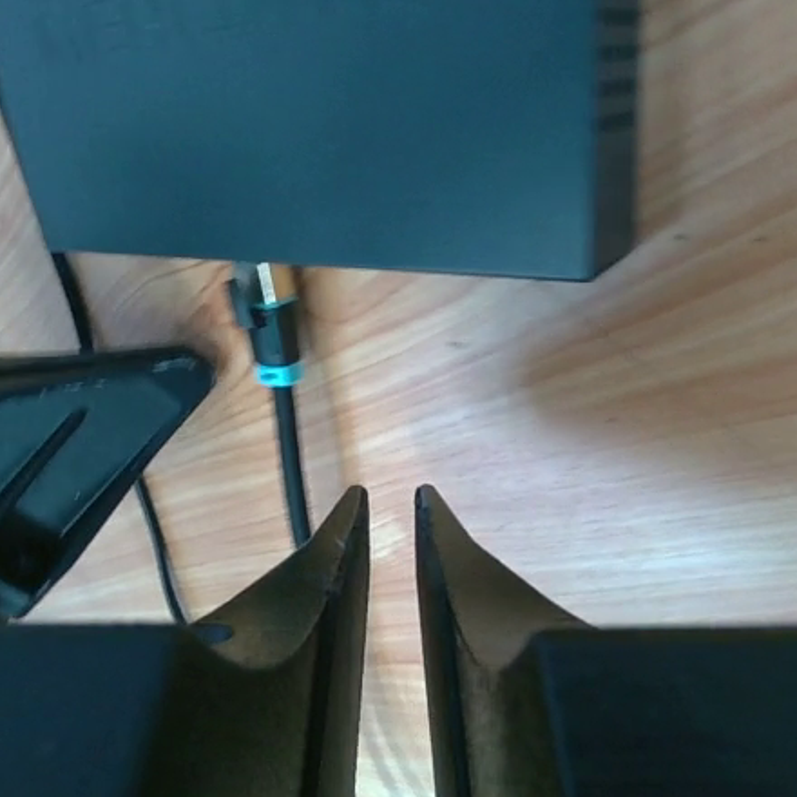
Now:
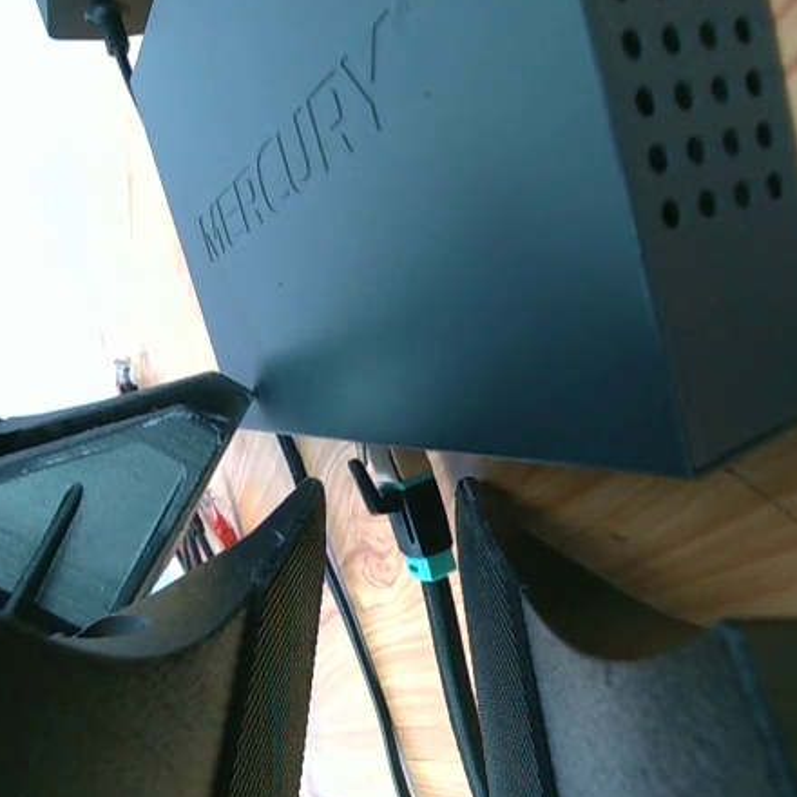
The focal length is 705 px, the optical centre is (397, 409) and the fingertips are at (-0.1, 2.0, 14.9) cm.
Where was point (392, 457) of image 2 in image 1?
[268, 278]
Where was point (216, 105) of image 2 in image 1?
out of view
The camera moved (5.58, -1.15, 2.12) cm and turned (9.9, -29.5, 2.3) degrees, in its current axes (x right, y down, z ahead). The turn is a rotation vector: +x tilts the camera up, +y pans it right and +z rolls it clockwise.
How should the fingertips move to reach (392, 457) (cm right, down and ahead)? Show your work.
In image 1: (268, 278)
Lens distortion: small
Without the rotation = (268, 278) rotated by (-9.9, 29.5, -2.3) degrees = (639, 399)
Disparity in x = 639 − 392 = 247 px
Pixels from centre = 639 − 397 = 242 px
Depth = (focal length × move right − pixels from centre × move ahead) ÷ disparity = (705 × 5.58 − 242 × 2.12) ÷ 247 = (3933.9 − 513.04) ÷ 247 = 3420.86 ÷ 247 = 13.8 cm
Right of the camera = (x − centre x) × depth ÷ focal length = (392 − 397) × 13.8 ÷ 705 = -0.1 cm
Down from the camera = (y − centre y) × depth ÷ focal length = (457 − 409) × 13.8 ÷ 705 = 0.9 cm
Offset = (right, down, depth) − fingertips = (-0.1, 0.9, 13.8) − (-0.1, 2.0, 14.9) = (0.0, -1.1, -1.1) cm
Between the fingers? maybe
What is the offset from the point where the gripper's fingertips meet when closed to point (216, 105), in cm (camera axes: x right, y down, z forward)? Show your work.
In image 1: out of view, so can't triangulate
Depth by eye ≈ 13.8 cm
Right of the camera = (x − centre x) × depth ÷ focal length = (216 − 397) × 13.8 ÷ 705 = -3.5 cm
Down from the camera = (y − centre y) × depth ÷ focal length = (105 − 409) × 13.8 ÷ 705 = -6.0 cm
Offset = (right, down, depth) − fingertips = (-3.5, -6.0, 13.8) − (-0.1, 2.0, 14.9) = (-3.4, -8.0, -1.1) cm
Between the fingers? no
